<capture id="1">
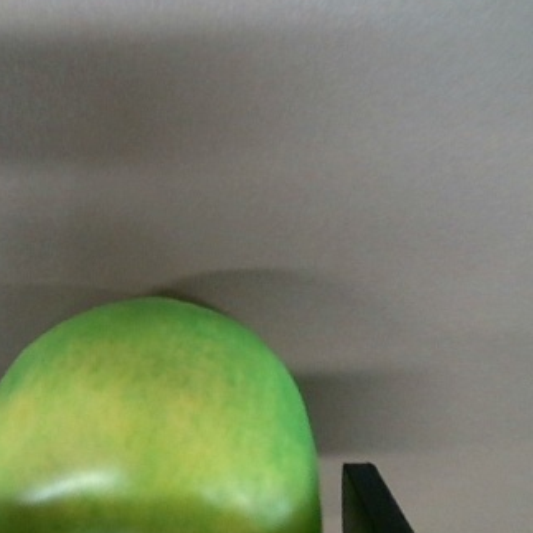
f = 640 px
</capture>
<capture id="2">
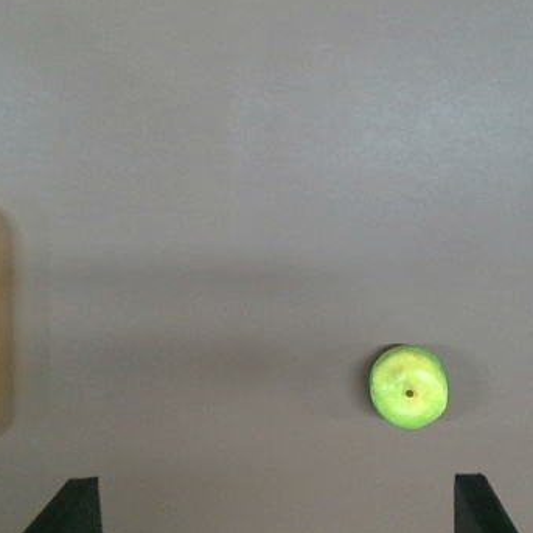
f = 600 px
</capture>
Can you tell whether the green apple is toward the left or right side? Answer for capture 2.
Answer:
right
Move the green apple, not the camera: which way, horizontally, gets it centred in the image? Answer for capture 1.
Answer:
right
